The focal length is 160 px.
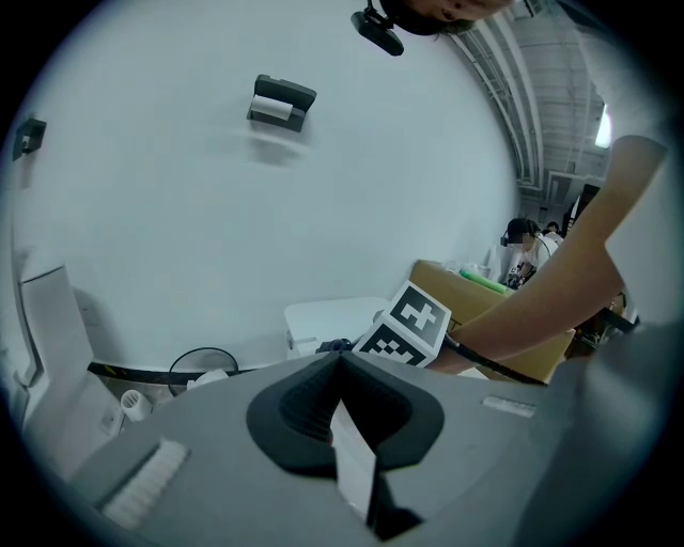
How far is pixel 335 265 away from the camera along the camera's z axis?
2.048ft

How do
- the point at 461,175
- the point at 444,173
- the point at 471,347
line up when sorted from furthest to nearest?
the point at 461,175, the point at 444,173, the point at 471,347

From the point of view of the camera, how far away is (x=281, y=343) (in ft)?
2.108

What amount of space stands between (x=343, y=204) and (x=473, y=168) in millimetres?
1128

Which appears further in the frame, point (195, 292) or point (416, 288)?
point (195, 292)

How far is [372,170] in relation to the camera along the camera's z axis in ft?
1.784

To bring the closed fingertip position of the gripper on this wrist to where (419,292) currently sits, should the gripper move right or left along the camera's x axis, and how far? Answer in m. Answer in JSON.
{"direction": "right", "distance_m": 0.080}

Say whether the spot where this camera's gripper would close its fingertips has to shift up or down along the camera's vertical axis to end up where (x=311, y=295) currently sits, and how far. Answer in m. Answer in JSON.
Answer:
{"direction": "down", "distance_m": 0.035}

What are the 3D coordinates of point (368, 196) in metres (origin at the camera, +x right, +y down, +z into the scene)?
(0.102, -0.296, 0.578)

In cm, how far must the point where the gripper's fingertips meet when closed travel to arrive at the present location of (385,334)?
4.8

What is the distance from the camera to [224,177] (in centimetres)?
35.5

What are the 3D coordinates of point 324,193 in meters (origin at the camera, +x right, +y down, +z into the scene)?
(-0.057, -0.265, 0.504)

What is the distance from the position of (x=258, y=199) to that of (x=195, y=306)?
1.341ft

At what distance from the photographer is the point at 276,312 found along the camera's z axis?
0.580 metres

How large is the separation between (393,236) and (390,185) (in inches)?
8.93

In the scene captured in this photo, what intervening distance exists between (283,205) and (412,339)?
49.0 centimetres

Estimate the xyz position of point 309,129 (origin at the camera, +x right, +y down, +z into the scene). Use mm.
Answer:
(-100, -449, 400)

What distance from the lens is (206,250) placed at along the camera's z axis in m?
0.398

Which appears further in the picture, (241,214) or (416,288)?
(241,214)

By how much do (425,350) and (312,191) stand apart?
51.9cm

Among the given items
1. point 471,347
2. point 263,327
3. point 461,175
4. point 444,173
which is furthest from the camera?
point 461,175

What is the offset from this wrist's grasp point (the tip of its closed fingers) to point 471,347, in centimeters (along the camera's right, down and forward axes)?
(12.4, 2.2, 1.8)

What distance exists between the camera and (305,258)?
55.8 centimetres

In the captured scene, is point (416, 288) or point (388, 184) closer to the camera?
point (416, 288)

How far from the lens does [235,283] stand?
0.473 metres

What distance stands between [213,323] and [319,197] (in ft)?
1.896

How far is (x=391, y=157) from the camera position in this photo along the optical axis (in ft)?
1.824
